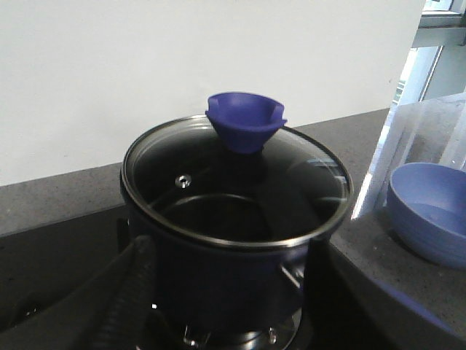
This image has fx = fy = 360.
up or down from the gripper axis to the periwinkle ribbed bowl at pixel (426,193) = down
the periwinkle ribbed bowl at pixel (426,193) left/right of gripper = right
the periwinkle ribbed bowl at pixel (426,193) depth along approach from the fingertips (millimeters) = 320
